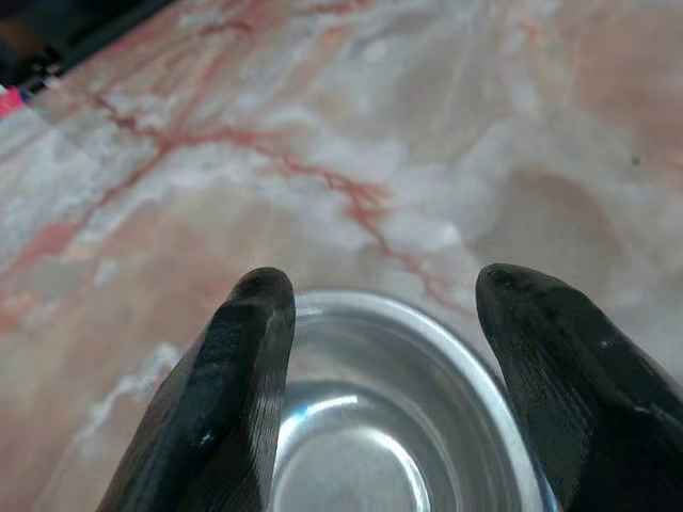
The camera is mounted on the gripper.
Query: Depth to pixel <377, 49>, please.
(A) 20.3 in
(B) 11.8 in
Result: B
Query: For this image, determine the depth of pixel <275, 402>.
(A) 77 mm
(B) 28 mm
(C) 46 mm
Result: A
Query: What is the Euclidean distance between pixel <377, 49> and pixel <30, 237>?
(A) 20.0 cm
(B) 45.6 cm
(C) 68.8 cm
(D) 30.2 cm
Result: D
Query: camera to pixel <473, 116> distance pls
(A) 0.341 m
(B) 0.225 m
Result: B
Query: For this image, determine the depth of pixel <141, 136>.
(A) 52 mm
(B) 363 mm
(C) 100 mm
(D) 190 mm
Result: B
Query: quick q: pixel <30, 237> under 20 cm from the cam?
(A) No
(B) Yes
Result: A
